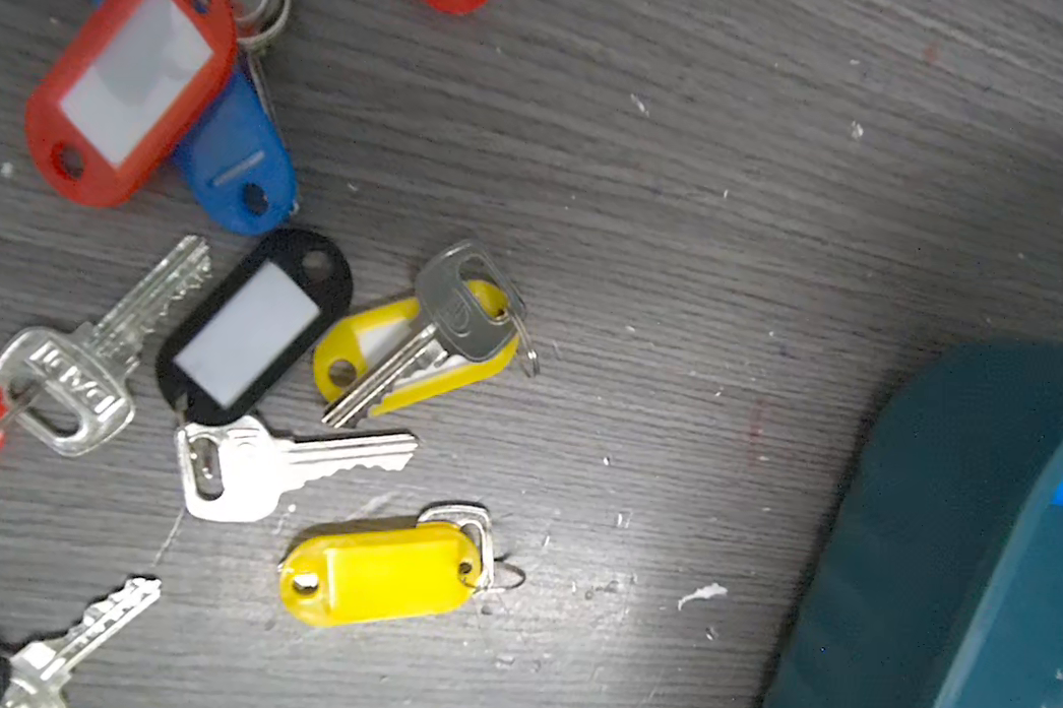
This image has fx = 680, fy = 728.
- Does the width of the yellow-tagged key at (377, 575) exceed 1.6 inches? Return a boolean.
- False
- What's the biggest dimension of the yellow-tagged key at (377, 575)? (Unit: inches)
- I make the yellow-tagged key at (377, 575) about 2.1 inches.
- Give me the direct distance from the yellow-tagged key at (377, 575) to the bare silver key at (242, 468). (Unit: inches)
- I'd say 1.6 inches.
